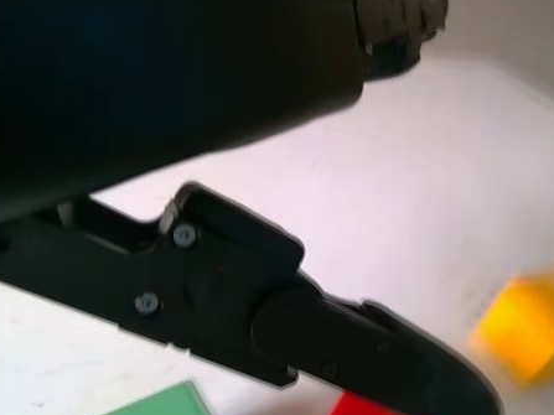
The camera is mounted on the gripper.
<question>What is the depth value of pixel (334, 271)? Use centimeters. Number only.</question>
<answer>29.8</answer>
<question>Pixel (275, 176) — depth? Use centimeters. Number only.</question>
<answer>36.0</answer>
<question>Tell me how far into the scene pixel (208, 375) sits, measured from the camera. Use centimeters. Number only.</question>
<answer>23.4</answer>
<question>is pixel (480, 328) more distant from the lens than pixel (104, 382)
(Y/N)</question>
<answer>Y</answer>
